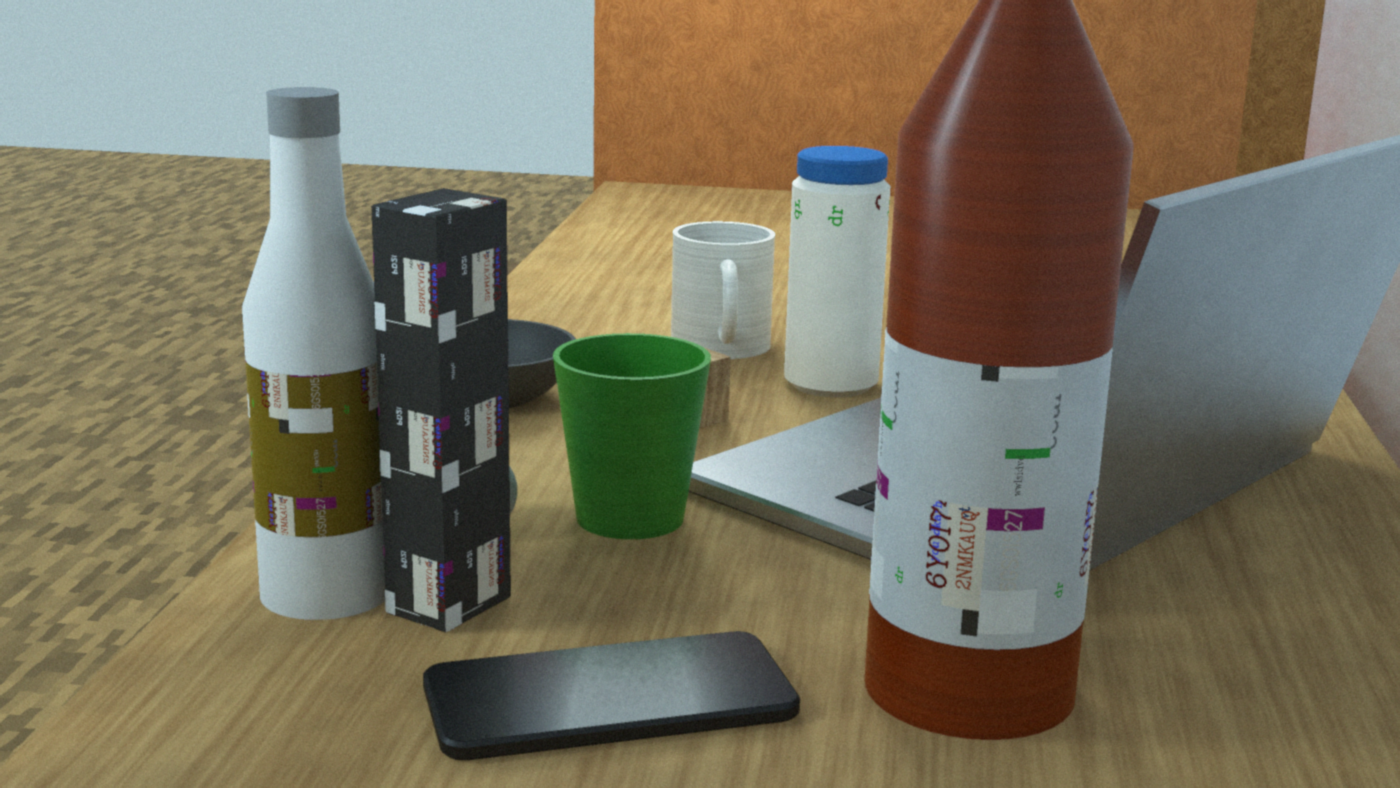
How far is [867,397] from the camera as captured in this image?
1084 mm

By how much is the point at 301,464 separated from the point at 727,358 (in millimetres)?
345

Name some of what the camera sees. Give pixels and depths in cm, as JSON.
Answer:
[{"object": "bottle", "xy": [313, 378], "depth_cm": 72.5}, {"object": "box", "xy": [443, 403], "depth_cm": 71.9}]

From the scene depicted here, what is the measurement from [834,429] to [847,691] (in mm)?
297

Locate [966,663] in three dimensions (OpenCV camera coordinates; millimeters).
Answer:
(104, 106, 664)

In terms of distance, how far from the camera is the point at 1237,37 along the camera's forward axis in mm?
1606

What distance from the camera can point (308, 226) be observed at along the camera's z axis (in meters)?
0.719

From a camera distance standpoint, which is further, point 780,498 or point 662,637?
point 780,498

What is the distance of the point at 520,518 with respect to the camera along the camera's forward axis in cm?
87.9

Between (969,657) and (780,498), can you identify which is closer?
(969,657)

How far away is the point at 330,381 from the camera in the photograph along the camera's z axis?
2.389 feet

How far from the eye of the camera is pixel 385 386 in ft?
2.402

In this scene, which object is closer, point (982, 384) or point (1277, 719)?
point (982, 384)

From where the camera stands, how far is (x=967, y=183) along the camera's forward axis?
610mm

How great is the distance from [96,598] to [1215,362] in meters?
1.986

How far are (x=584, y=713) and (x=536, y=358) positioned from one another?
451mm

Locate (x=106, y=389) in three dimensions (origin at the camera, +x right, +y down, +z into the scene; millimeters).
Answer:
(-1163, -9, 3326)

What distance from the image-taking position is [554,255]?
4.678ft
